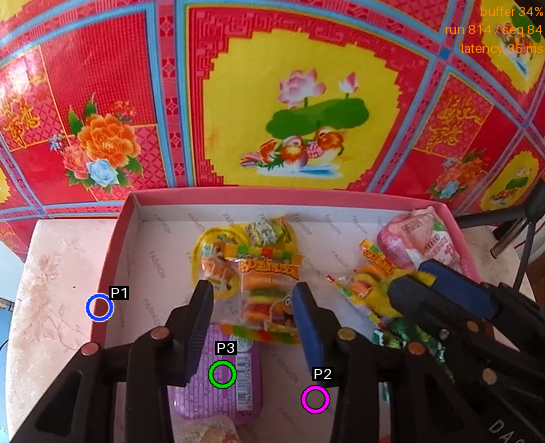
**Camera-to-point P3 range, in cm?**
Approximately 10.1cm.

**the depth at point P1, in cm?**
Point P1 sits about 9.7cm away.

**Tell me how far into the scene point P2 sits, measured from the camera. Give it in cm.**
Around 11.4cm.

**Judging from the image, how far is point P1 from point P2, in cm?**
I get 13.5cm.

